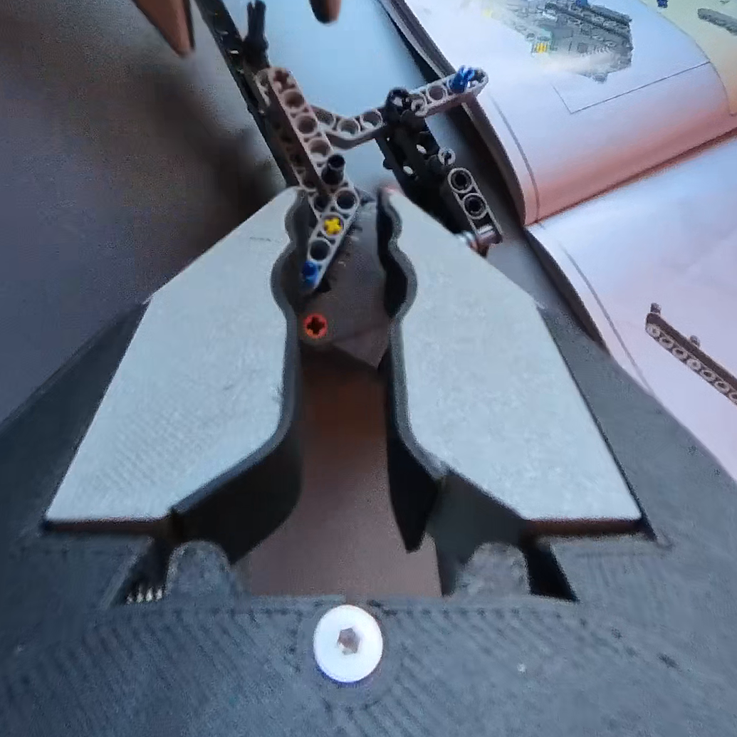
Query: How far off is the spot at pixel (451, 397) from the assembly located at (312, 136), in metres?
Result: 0.097 metres.
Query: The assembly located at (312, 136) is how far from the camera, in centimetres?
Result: 14.6 centimetres.
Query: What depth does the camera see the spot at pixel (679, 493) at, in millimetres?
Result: 73 millimetres.
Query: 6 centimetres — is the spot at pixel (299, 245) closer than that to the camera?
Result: No.
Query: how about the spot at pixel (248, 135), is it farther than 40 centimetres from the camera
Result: No.
